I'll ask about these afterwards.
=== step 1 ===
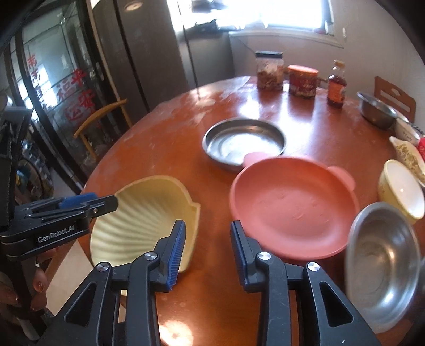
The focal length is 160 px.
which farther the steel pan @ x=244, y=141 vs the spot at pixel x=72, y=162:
the spot at pixel x=72, y=162
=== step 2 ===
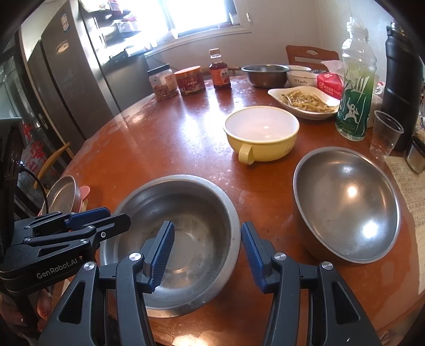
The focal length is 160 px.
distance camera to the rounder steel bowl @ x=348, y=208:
12.2 centimetres
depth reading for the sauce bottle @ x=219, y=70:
44.6 centimetres
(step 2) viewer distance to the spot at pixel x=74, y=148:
118.1 centimetres
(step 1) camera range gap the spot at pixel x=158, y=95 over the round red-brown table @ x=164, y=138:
67.2 centimetres
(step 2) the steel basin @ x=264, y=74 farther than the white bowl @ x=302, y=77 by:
6.8 centimetres
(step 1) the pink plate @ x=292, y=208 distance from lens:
17.8 centimetres
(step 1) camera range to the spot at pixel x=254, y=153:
21.7 centimetres
